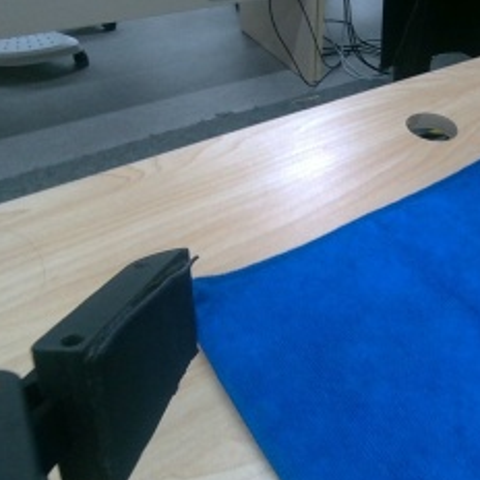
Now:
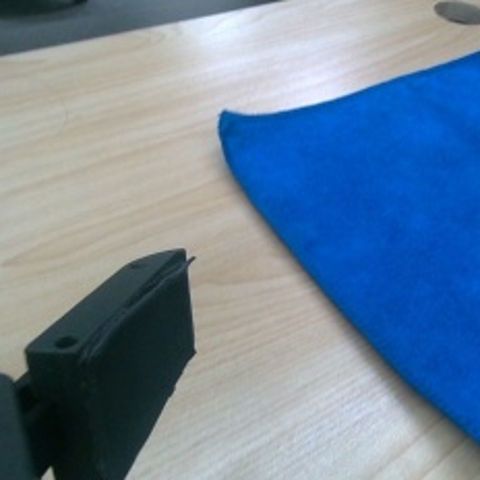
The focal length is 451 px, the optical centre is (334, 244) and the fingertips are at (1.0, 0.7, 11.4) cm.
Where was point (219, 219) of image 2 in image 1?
[186, 396]
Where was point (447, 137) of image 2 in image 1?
[413, 282]
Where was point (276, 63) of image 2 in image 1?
[249, 200]
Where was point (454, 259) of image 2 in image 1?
[415, 437]
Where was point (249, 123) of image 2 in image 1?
[219, 283]
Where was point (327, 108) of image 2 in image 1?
[297, 255]
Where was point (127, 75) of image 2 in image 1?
[106, 223]
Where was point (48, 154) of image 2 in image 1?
[24, 324]
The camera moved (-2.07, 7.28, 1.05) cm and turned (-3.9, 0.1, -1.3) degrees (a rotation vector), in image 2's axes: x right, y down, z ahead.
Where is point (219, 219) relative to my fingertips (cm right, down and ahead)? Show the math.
Match in image 1: (186, 396)
Lens distortion: small
Without the rotation = (186, 396) rotated by (3.9, -0.1, 1.3) degrees = (185, 359)
Disparity in y = 359 - 219 = 140 px
Pixels from centre = 359 - 244 = 115 px
Depth = (focal length * move down - pixels from centre * move ahead) / disparity = (451 * 7.28 - 115 * 1.05) / 140 = (3283.28 - 120.75) / 140 = 3162.53 / 140 = 22.6 cm
Right of the camera = (x - centre x) * depth / focal length = (219 - 334) * 22.6 / 451 = -5.8 cm
Down from the camera = (y - centre y) * depth / focal length = (219 - 244) * 22.6 / 451 = -1.3 cm
Offset = (right, down, depth) - fingertips = (-5.8, -1.3, 22.6) - (1.0, 0.7, 11.4) = (-6.8, -2.0, 11.2) cm
If I closed now, would that point be between the fingertips? no
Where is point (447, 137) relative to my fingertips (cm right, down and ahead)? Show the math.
Match in image 1: (413, 282)
Lens distortion: small
Without the rotation = (413, 282) rotated by (3.9, -0.1, 1.3) degrees = (411, 253)
Disparity in y = 253 - 137 = 116 px
Pixels from centre = 253 - 244 = 9 px
Depth = (focal length * move down - pixels from centre * move ahead) / disparity = (451 * 7.28 - 9 * 1.05) / 116 = (3283.28 - 9.45) / 116 = 3273.83 / 116 = 28.2 cm
Right of the camera = (x - centre x) * depth / focal length = (447 - 334) * 28.2 / 451 = 7.1 cm
Down from the camera = (y - centre y) * depth / focal length = (137 - 244) * 28.2 / 451 = -6.7 cm
Offset = (right, down, depth) - fingertips = (7.1, -6.7, 28.2) - (1.0, 0.7, 11.4) = (6.1, -7.4, 16.8) cm
If I closed now, would that point be between the fingertips? no
